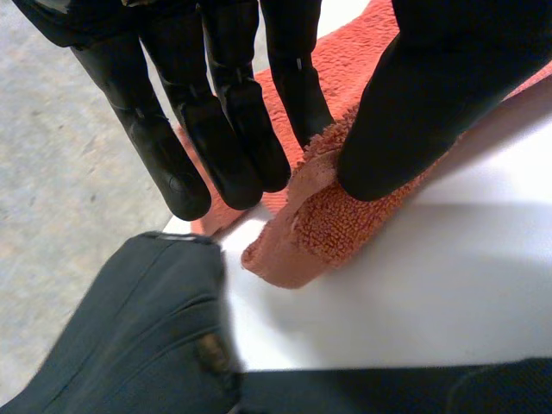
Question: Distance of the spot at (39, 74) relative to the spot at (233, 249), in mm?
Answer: Approximately 381 mm.

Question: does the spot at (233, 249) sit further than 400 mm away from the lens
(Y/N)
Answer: N

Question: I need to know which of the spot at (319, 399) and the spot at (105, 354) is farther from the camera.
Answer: The spot at (105, 354) sits farther back.

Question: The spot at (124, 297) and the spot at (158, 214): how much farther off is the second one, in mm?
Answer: 306 mm farther.

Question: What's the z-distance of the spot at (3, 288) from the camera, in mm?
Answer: Roughly 398 mm.

